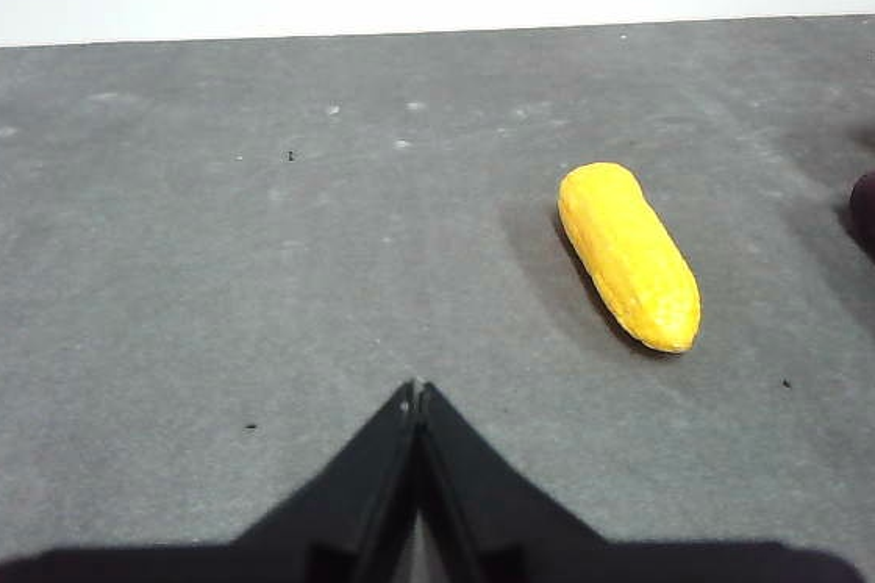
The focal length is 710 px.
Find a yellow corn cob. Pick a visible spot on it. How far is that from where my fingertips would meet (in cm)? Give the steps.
Where the fingertips would meet: at (416, 406), depth ≈ 13.3 cm
Yellow corn cob: at (632, 258), depth ≈ 31.2 cm
Forward = object depth − fingertip depth = 31.2 − 13.3 = 17.9 cm
Right of the fingertips ≈ 9.5 cm
Down from the fingertips ≈ -2.9 cm
Total distance = √(forward² + right² + down²) = √(17.9² + 9.5² + (-2.9)²) = 20.5 cm
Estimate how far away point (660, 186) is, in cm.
43.5
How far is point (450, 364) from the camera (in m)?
0.302
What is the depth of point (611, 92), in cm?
56.4
